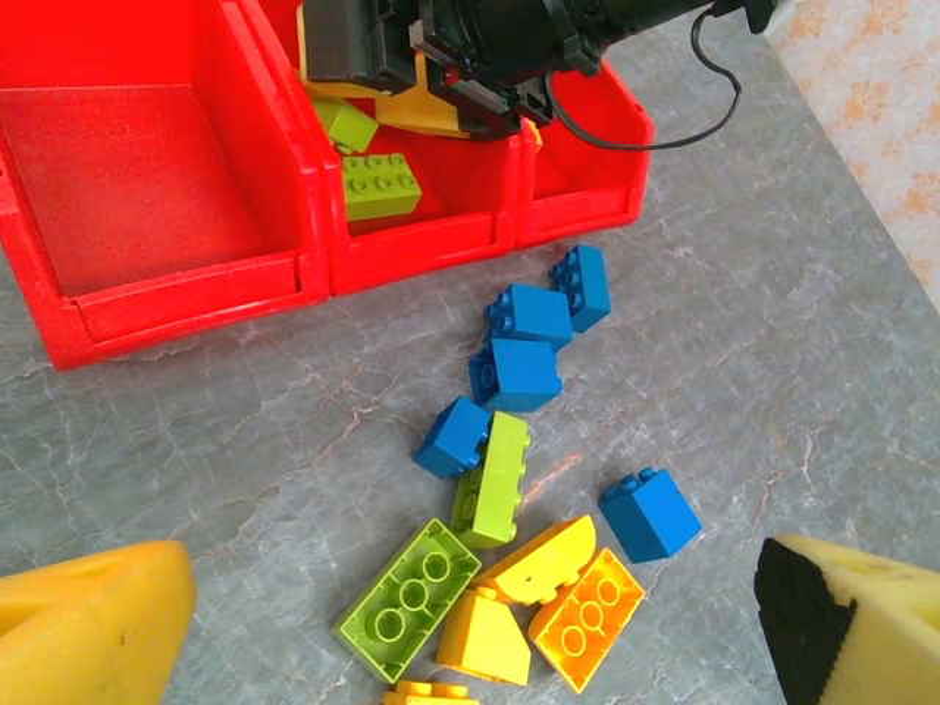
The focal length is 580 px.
A point further along the ray from the blue lego located at <648, 513> past the long lime green brick located at <488, 491> lies on which side of the long lime green brick located at <488, 491>, left or right?
A: left
B: right
Answer: A
If a horizontal line swept up the image from its bottom edge, which would it touch first, the long lime green brick located at <488, 491> or the blue brick located at <514, 378>?
A: the blue brick
B: the long lime green brick
Answer: B
If a robot mixed up left and right and fetched what it thought was the right one of the long lime green brick located at <488, 491> and the blue lego located at <648, 513> in this image, which would it bring, the blue lego located at <648, 513> or the long lime green brick located at <488, 491>?
A: the blue lego
B: the long lime green brick
Answer: B
